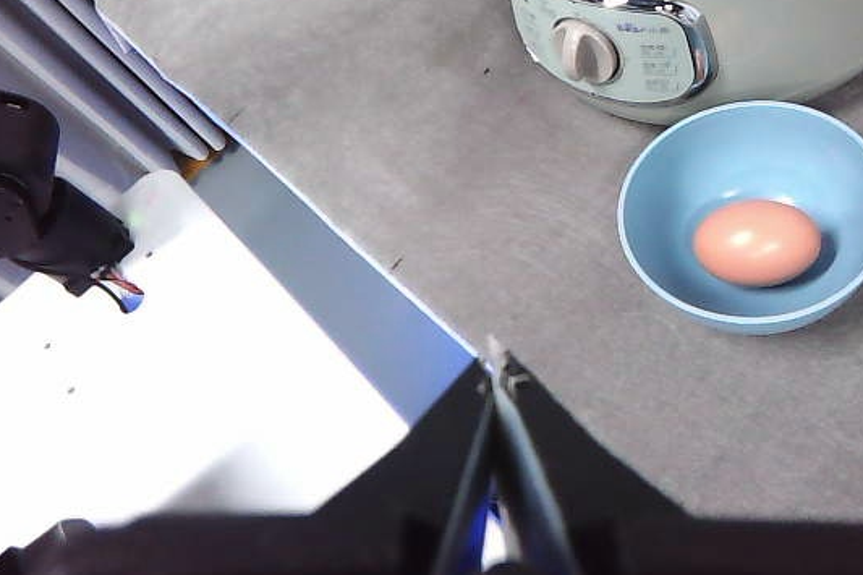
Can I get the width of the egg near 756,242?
About 42 mm.
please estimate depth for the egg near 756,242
About 348 mm.
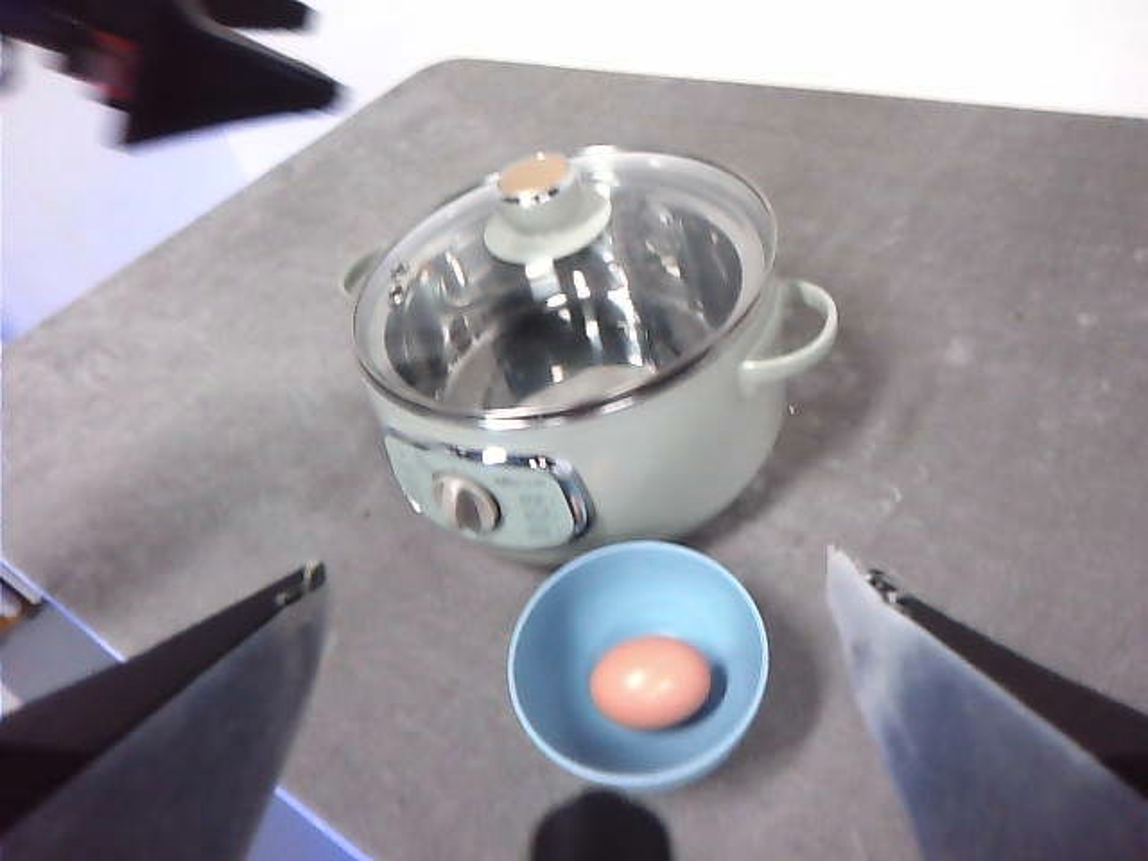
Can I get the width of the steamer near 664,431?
About 247 mm.
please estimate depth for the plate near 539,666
About 398 mm.
